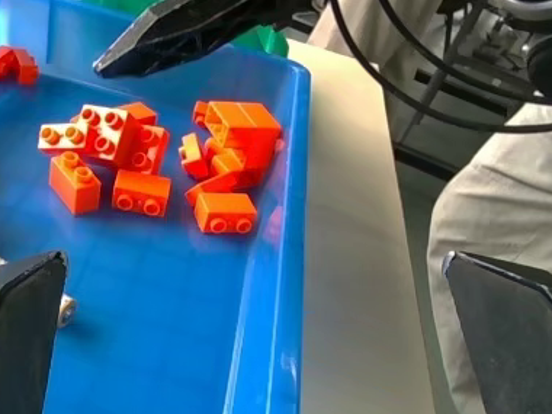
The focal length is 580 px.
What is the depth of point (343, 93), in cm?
59.1
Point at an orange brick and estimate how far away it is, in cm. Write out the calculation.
Pixel: (73, 182)
Edges: (54, 157), (95, 210)
Span in the image = √((95 - 54)² + (210 - 157)²) = 67 px
Real span ≈ 3.7 cm
Distance = focal length × real span / span in the image = 580 × 3.7 / 67 = 32.0 cm
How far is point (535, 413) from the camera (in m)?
0.078
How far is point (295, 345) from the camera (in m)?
0.199
